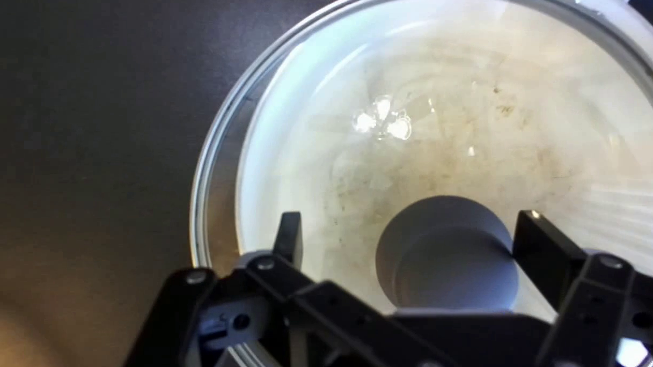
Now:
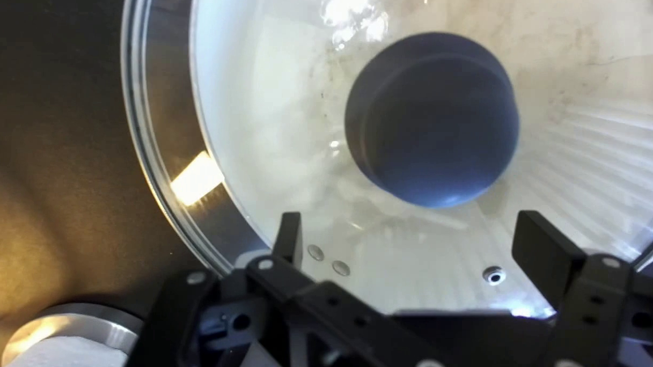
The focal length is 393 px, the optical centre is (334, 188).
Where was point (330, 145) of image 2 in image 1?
[346, 267]
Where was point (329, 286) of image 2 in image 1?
on the gripper
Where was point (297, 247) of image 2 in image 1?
on the gripper
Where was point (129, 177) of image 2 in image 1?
hidden
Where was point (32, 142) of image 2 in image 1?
[64, 295]
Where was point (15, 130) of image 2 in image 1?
[48, 285]
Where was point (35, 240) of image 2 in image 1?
out of view
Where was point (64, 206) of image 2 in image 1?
[91, 354]
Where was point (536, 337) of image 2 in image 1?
on the gripper
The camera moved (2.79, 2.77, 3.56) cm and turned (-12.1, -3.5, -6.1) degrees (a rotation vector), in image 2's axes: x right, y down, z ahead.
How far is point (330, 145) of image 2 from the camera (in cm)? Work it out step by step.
Match in image 1: (346, 267)
Lens distortion: small
Corrected for the turn = (346, 267) rotated by (12.1, 3.5, 6.1) degrees = (366, 185)
Disparity in y = 185 - 145 = 40 px
Pixels from centre = 185 - 188 = -3 px
Depth = (focal length * move down - pixels from centre * move ahead) / disparity = (393 * 2.77 - (-3) * 3.56) / 40 = (1088.61 - (-10.68)) / 40 = 1099.29 / 40 = 27.5 cm
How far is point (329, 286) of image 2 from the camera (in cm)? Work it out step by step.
Match in image 1: it moves with the camera, so can't triangulate
Depth ≈ 9.8 cm
